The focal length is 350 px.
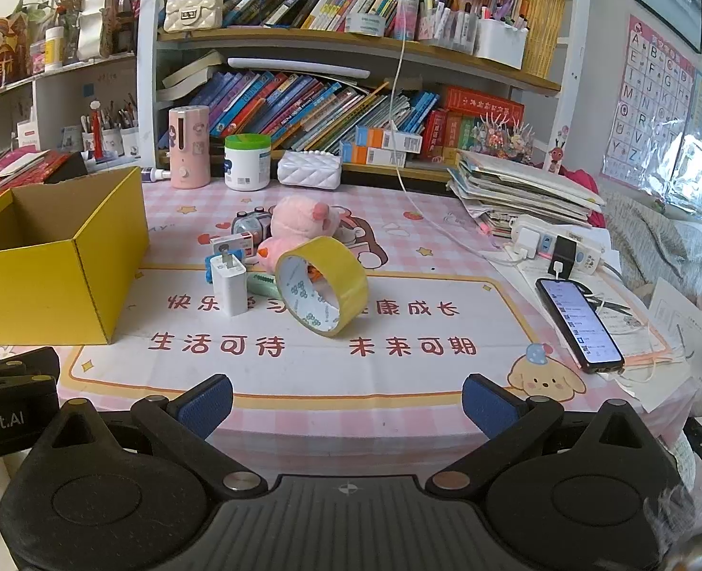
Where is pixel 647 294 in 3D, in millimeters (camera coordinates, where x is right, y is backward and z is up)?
(952, -849, -22)

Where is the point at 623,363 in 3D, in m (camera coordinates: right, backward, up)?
(0.335, -0.335, -0.093)

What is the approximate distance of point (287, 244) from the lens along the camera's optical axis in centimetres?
39.9

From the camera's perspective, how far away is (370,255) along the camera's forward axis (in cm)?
49.7

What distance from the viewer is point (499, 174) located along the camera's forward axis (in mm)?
563

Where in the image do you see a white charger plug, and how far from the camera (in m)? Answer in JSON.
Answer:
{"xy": [231, 286], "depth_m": 0.336}

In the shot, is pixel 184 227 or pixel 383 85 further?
pixel 383 85

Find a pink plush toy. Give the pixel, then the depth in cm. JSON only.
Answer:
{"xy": [301, 221], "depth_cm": 43.4}

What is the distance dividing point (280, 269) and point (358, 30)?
1.761 ft

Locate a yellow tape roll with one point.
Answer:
(320, 286)

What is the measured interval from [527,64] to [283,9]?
1.843 ft

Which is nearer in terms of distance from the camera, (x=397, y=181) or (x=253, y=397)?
(x=253, y=397)

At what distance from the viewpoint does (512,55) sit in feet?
1.948

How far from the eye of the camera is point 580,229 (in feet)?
1.826

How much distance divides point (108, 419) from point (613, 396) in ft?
1.446

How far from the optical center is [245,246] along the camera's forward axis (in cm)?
44.2

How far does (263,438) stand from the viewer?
25.2cm

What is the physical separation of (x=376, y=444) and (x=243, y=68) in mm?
793

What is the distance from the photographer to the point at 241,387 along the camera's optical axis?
283mm

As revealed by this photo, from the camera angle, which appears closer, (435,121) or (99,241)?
(99,241)
